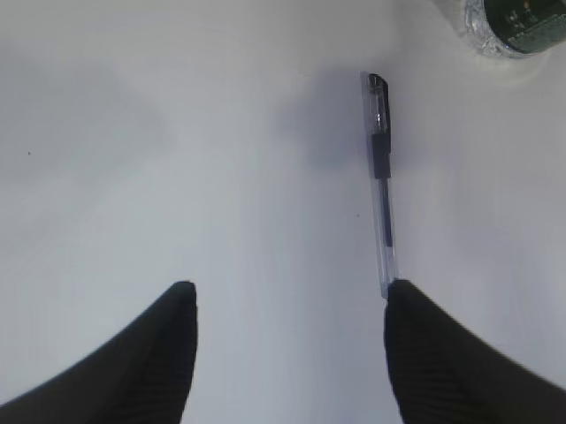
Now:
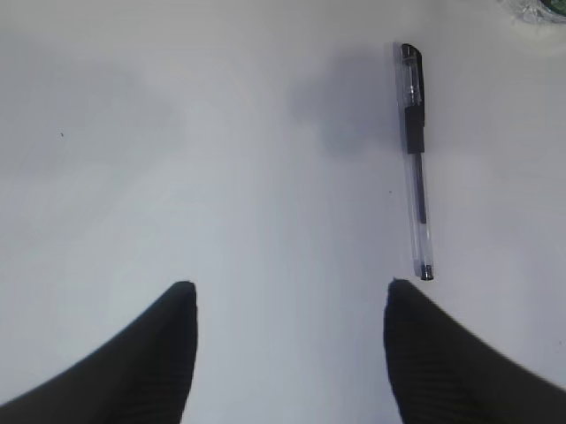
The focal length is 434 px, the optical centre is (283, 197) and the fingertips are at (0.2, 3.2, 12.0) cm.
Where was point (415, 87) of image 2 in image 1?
[381, 115]
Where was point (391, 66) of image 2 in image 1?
[359, 93]
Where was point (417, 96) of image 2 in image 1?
[383, 124]
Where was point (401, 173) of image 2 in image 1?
[369, 195]
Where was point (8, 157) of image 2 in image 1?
out of view
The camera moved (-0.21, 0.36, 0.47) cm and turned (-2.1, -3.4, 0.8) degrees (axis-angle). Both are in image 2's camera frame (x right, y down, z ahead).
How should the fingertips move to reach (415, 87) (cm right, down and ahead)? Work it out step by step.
Match in image 1: (381, 115)
Lens distortion: small
Without the rotation = (381, 115) rotated by (2.1, 3.4, -0.8) degrees = (408, 95)
Shift in y = 95 − 87 = 8 px, too small to triangulate
Depth ≈ 27.5 cm
Right of the camera = (x − centre x) × depth / focal length = (415 − 283) × 27.5 / 434 = 8.4 cm
Down from the camera = (y − centre y) × depth / focal length = (87 − 197) × 27.5 / 434 = -7.0 cm
Offset = (right, down, depth) − fingertips = (8.4, -7.0, 27.5) − (0.2, 3.2, 12.0) = (8.2, -10.2, 15.5) cm
Between the fingers? no
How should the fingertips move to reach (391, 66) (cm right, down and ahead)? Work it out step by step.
Match in image 1: (359, 93)
Lens distortion: small
Without the rotation = (359, 93) rotated by (2.1, 3.4, -0.8) degrees = (385, 73)
Shift in y = 73 − 66 = 7 px, too small to triangulate
Depth ≈ 27.8 cm
Right of the camera = (x − centre x) × depth / focal length = (391 − 283) × 27.8 / 434 = 6.9 cm
Down from the camera = (y − centre y) × depth / focal length = (66 − 197) × 27.8 / 434 = -8.4 cm
Offset = (right, down, depth) − fingertips = (6.9, -8.4, 27.8) − (0.2, 3.2, 12.0) = (6.7, -11.6, 15.8) cm
Between the fingers? no
